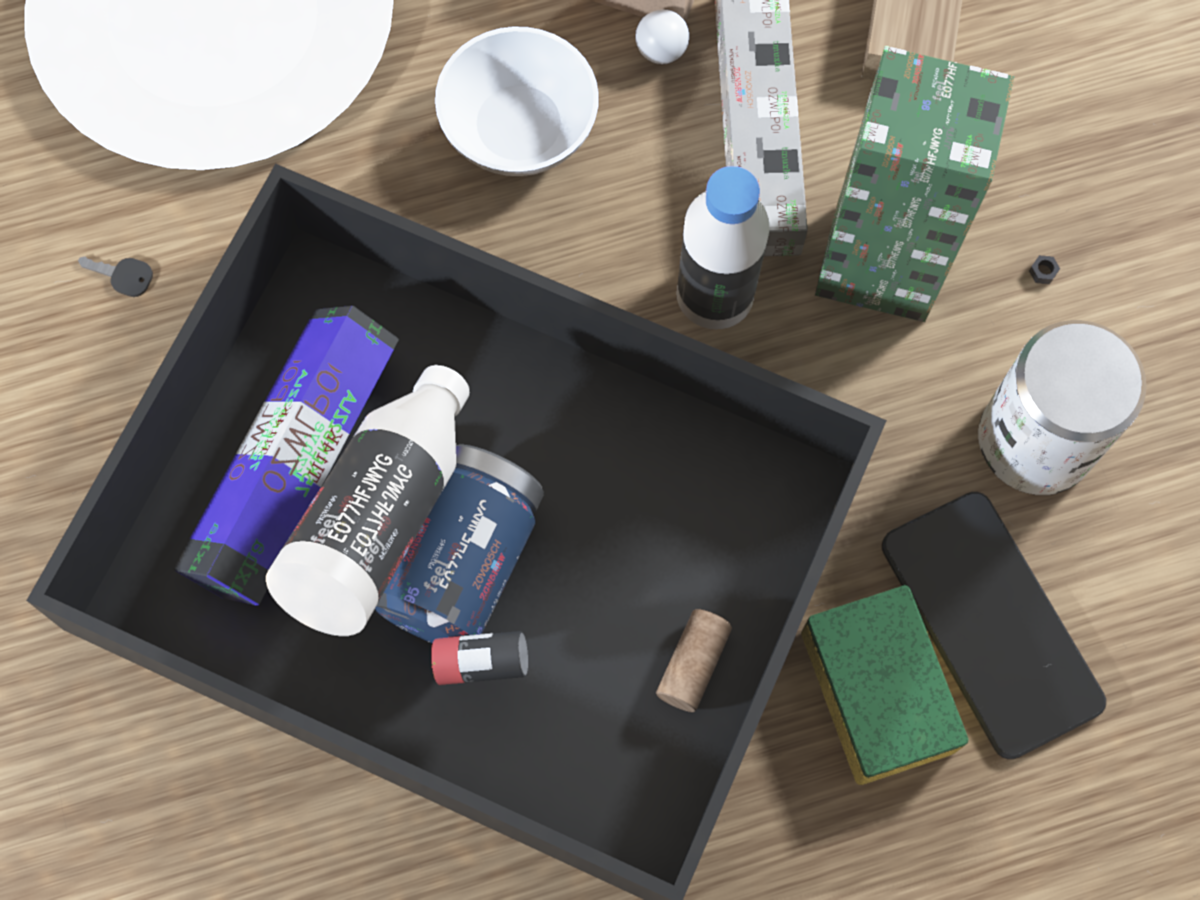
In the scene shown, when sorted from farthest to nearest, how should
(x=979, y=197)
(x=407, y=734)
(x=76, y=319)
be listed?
(x=76, y=319) → (x=407, y=734) → (x=979, y=197)

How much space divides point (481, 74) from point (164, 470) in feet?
1.09

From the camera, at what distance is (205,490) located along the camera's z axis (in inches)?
42.91

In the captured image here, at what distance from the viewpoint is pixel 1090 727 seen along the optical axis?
1051 millimetres

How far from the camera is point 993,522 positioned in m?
1.08

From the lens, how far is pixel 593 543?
1081mm

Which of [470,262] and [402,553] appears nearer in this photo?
[402,553]

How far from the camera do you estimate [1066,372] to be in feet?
3.30

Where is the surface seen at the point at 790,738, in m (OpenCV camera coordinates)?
(0.112, 0.170, 1.048)

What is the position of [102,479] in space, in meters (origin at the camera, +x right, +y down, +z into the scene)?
(-0.285, 0.017, 1.016)

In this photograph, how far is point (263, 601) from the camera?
1068 mm

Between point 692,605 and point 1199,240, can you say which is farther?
point 1199,240

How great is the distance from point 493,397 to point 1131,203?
43.6 centimetres

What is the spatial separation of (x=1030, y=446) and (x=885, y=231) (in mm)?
150

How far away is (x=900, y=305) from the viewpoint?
111.8cm

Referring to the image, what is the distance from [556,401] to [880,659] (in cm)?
25.7

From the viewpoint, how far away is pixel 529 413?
3.634 ft
